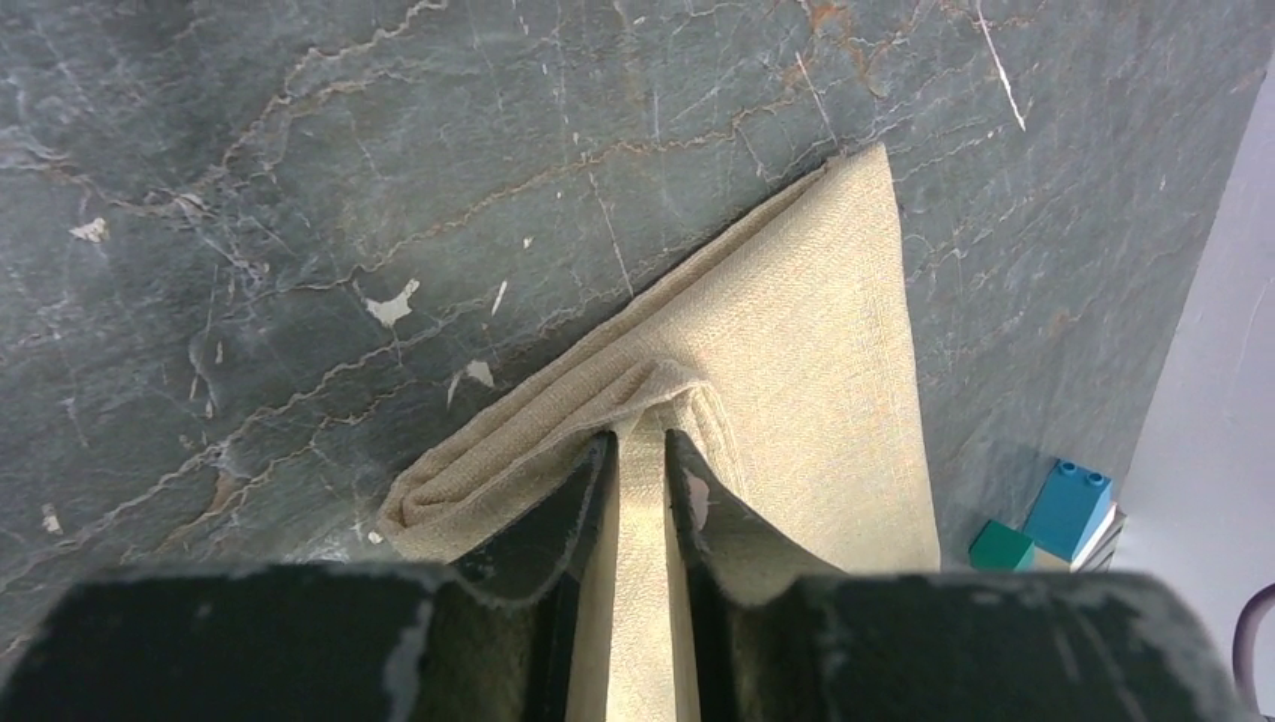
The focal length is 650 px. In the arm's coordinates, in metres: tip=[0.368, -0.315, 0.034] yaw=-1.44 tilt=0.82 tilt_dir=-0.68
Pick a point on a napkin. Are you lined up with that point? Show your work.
Napkin: pixel (811, 331)
Where the gripper would land, going straight down: (585, 411)
Offset right in the picture ~ 0.073 m
Offset up in the picture ~ 0.010 m
Picture right, in the arm's axes = (cos(yaw), sin(yaw)) = (cos(-1.44), sin(-1.44)) = (0.130, -0.991)
Picture up, in the arm's axes = (-sin(yaw), cos(yaw)) = (0.991, 0.130)
Move = offset right * picture right + offset up * picture up = 0.073 * (0.130, -0.991) + 0.010 * (0.991, 0.130) = (0.019, -0.071) m
New position = tip + move = (0.368, -0.315) + (0.019, -0.071) = (0.387, -0.386) m
Length of the move = sqrt(0.019**2 + (-0.071)**2) = 0.073 m
Lined up (within 0.02 m)? 0.073 >= 0.02, so no
